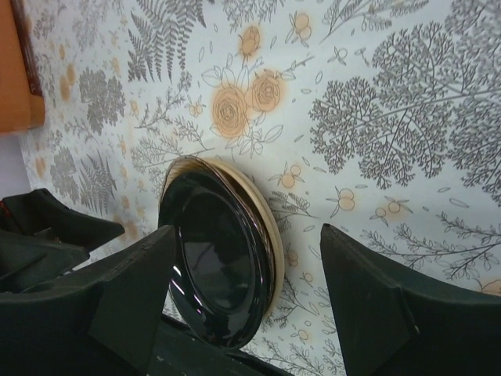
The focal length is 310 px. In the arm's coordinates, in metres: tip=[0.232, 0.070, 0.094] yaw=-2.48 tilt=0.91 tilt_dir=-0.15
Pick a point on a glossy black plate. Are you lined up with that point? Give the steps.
Glossy black plate: at (220, 289)
Going straight down, the gripper lands at: (330, 196)
Gap right in the picture ≈ -0.083 m
Gap up in the picture ≈ -0.094 m
Picture right, in the arm's axes = (cos(yaw), sin(yaw)) = (cos(-2.48), sin(-2.48)) = (-0.789, -0.614)
Picture up, in the arm's axes = (-sin(yaw), cos(yaw)) = (0.614, -0.789)
Move = gap right × picture right + gap up × picture up = -0.083 × (-0.789, -0.614) + (-0.094) × (0.614, -0.789) = (0.008, 0.125) m
New position = tip + move = (0.232, 0.070) + (0.008, 0.125) = (0.240, 0.195) m
Length of the move = √(0.008² + 0.125²) = 0.125 m
Lined up (within 0.02 m)? 0.125 ≥ 0.02, so no
